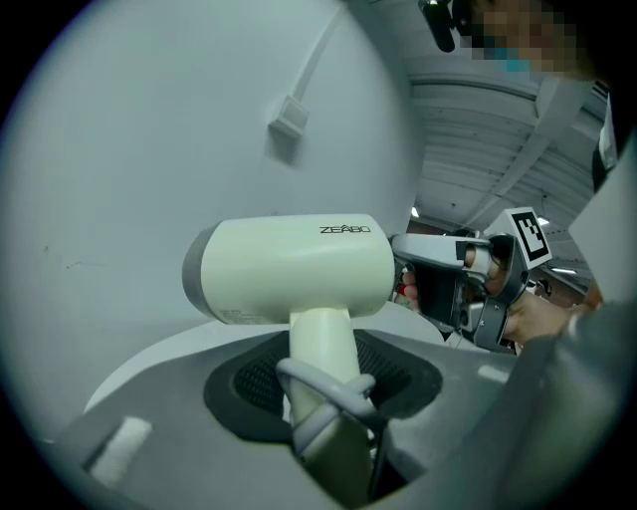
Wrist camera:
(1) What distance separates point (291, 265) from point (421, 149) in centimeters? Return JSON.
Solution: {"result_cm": 213.8}
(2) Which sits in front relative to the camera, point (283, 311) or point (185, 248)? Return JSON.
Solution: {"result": "point (283, 311)"}
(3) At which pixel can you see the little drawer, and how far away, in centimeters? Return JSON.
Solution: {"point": null, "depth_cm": null}
